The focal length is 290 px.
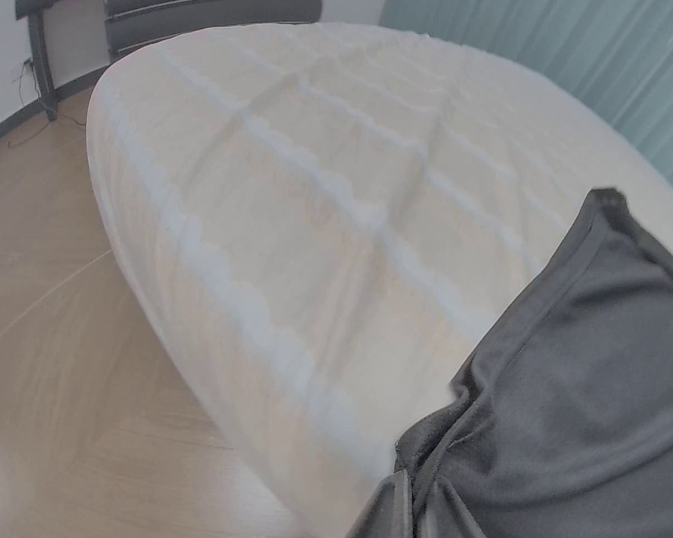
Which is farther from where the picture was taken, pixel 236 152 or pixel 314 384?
pixel 236 152

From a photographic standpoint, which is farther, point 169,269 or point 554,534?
point 169,269

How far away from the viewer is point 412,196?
175 millimetres

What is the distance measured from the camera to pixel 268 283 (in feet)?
0.423

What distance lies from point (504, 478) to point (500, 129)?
34.9 centimetres

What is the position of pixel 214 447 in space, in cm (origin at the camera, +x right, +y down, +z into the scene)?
(-22.2, 28.4, 42.5)

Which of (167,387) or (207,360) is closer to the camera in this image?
(207,360)

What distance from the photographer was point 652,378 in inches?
4.01

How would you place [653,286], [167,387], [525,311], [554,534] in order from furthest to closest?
1. [167,387]
2. [653,286]
3. [525,311]
4. [554,534]

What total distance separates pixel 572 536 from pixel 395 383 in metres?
0.103

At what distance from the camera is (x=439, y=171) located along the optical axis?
19.9cm

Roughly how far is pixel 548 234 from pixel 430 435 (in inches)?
7.11

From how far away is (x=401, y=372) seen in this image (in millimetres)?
108

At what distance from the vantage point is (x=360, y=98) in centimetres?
25.7

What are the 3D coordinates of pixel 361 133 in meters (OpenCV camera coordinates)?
(0.015, -0.100, 0.210)

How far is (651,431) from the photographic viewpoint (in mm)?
79

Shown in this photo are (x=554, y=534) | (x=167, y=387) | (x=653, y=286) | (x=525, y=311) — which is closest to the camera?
(x=554, y=534)

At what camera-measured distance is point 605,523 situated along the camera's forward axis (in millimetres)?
56

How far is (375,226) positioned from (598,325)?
0.147 meters

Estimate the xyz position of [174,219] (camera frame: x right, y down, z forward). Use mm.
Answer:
(-87, -28, 152)

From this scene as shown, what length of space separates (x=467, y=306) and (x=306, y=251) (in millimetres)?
83

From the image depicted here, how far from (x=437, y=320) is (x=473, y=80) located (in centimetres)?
48.6

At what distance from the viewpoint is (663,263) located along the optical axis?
0.530 ft
